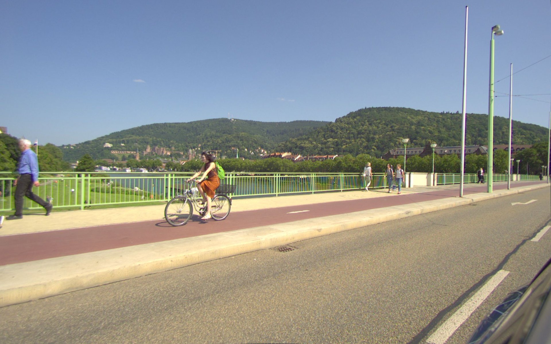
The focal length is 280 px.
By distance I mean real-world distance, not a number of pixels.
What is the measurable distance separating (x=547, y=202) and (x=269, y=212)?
15.3m

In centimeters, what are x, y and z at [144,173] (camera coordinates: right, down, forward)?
(-407, 13, 911)

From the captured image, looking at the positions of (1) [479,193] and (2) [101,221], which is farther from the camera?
(1) [479,193]

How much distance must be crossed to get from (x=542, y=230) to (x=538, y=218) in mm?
2786

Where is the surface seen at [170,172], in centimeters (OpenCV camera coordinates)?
(-342, 11, 959)

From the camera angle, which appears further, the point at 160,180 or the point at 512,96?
the point at 512,96

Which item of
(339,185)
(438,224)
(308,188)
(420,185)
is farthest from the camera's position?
(420,185)

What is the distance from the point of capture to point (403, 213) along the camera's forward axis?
9389mm

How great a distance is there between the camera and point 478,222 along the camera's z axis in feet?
28.0

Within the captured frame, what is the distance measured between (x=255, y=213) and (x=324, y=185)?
7.60 meters

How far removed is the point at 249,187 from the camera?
11689mm

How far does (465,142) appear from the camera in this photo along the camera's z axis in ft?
49.9

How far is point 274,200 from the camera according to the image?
438 inches

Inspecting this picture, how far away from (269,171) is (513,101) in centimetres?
2279

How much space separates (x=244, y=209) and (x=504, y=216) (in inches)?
352

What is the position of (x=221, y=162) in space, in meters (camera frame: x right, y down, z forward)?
(-1.24, -0.14, 7.06)

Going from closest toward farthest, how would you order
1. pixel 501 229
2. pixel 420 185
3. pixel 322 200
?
pixel 501 229, pixel 322 200, pixel 420 185

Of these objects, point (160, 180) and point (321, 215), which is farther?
point (160, 180)

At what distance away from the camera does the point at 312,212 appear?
8.66 metres

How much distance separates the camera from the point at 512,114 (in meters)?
23.0

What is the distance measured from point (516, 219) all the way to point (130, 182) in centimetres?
1225

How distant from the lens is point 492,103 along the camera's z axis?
19136 mm

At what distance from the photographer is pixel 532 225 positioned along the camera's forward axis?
809 centimetres
